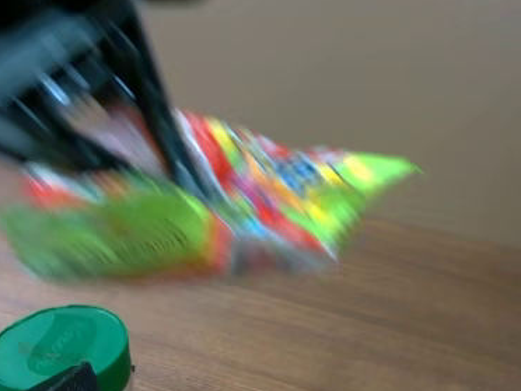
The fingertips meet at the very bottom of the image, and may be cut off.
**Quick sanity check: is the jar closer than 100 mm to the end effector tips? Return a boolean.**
False

